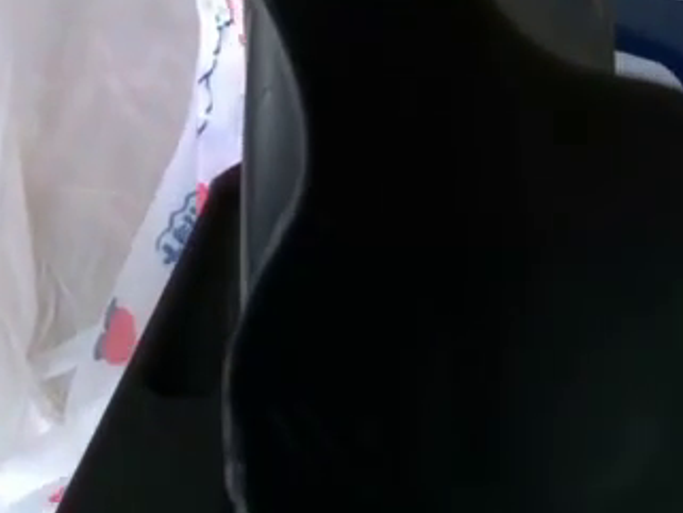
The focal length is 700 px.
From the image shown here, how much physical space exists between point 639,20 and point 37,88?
0.962ft

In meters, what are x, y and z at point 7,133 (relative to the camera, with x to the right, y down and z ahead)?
(-0.166, -0.061, 0.335)

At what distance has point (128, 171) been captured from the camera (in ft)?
1.028

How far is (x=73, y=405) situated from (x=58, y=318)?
0.045 meters

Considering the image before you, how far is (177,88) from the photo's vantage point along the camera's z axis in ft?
0.971

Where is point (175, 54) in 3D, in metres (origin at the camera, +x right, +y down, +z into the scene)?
(-0.072, -0.088, 0.296)

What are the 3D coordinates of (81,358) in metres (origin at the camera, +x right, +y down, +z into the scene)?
(-0.120, 0.047, 0.319)

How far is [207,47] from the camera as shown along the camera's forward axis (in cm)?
23.4

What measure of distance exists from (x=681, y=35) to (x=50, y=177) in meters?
0.294

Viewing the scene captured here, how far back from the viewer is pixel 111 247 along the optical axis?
31.8cm

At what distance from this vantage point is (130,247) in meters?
0.311

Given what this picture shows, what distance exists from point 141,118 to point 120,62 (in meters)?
0.030

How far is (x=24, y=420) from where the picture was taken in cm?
31.9

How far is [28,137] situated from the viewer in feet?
1.118

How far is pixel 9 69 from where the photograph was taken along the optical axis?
32.6 centimetres

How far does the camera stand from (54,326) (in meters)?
0.333
